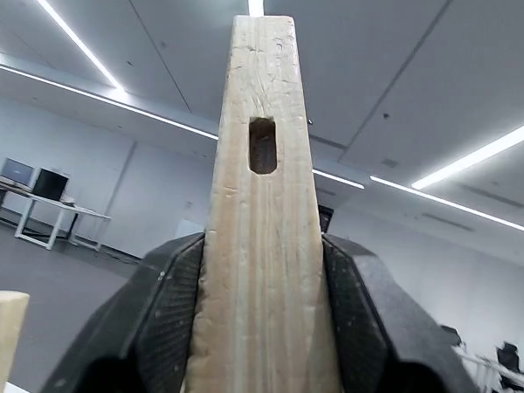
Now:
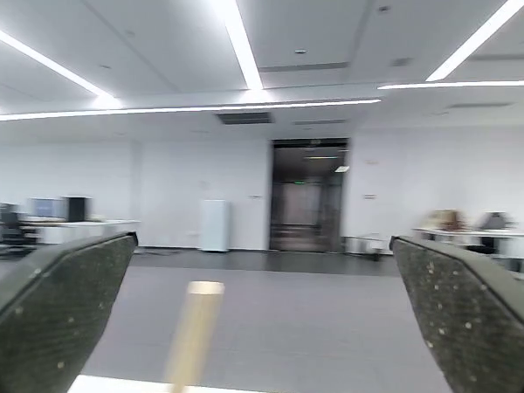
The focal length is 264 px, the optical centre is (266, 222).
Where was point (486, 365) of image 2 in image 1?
on the gripper
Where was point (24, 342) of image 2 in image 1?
on the gripper
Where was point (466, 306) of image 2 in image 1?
on the gripper
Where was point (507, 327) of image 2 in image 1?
on the gripper
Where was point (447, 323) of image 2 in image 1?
on the gripper
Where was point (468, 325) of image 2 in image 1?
on the gripper
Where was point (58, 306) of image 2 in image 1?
on the gripper
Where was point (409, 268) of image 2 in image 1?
on the gripper
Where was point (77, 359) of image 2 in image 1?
on the gripper
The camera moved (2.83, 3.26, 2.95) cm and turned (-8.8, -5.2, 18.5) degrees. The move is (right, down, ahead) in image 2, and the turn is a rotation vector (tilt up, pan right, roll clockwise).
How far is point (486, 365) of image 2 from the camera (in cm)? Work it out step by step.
In image 1: it moves with the camera, so can't triangulate
Depth by eye: about 6.8 cm
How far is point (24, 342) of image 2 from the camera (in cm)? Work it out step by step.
In image 1: it moves with the camera, so can't triangulate
Depth by eye: about 6.6 cm
